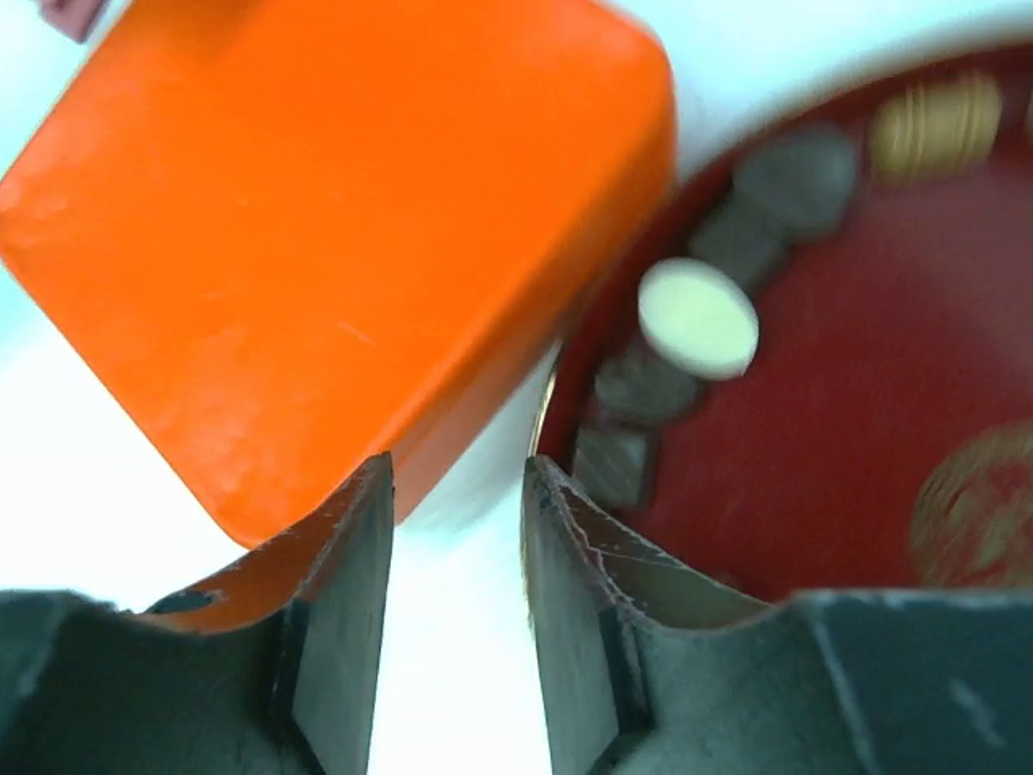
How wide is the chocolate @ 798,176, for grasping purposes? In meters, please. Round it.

about 0.03 m

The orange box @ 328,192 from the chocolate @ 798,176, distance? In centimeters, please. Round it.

about 14 cm

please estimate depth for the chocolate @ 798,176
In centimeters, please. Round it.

about 21 cm

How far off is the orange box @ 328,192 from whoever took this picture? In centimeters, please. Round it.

about 21 cm

